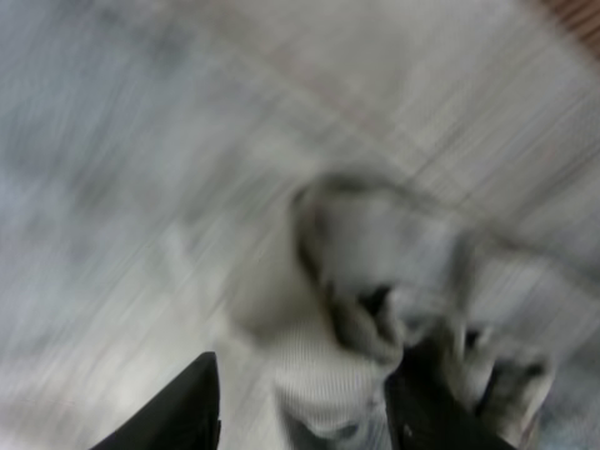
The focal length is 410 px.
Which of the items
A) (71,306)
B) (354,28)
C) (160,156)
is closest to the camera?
(354,28)

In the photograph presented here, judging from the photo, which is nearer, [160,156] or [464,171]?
[464,171]

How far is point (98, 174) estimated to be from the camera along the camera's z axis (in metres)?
0.112

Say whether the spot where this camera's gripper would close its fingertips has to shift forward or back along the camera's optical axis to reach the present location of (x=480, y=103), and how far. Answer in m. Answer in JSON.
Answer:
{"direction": "back", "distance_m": 0.017}

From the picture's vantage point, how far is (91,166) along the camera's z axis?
11.2 centimetres

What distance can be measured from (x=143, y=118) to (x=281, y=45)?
4.1 cm

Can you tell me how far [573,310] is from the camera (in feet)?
0.287

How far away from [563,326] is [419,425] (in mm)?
45

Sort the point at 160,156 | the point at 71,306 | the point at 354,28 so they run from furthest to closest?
the point at 71,306
the point at 160,156
the point at 354,28

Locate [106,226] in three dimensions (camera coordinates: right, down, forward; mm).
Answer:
(-56, 1, 119)

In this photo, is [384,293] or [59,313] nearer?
[384,293]

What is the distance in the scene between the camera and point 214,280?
11.5 cm

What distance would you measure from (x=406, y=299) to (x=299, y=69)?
0.190 ft

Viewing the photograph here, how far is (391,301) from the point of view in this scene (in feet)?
0.320

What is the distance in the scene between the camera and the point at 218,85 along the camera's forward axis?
0.303 ft

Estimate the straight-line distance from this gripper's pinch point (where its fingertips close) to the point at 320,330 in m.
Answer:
0.010

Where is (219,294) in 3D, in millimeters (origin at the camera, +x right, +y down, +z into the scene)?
(-23, 20, 115)

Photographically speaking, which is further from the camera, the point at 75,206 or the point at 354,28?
the point at 75,206

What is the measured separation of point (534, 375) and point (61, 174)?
13.5cm

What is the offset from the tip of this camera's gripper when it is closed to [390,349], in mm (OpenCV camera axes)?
(19, -5, 2)

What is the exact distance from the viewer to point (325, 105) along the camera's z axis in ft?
0.284

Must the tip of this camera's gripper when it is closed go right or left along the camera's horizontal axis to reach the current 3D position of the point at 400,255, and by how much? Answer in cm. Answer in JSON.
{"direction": "right", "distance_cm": 2.1}

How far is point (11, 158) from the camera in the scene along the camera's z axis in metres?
0.119

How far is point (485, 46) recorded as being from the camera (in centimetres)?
7.3

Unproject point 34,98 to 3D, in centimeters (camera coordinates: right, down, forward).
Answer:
(-7.0, -3.4, 10.9)

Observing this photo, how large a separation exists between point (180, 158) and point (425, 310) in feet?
0.234

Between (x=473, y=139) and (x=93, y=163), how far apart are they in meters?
0.096
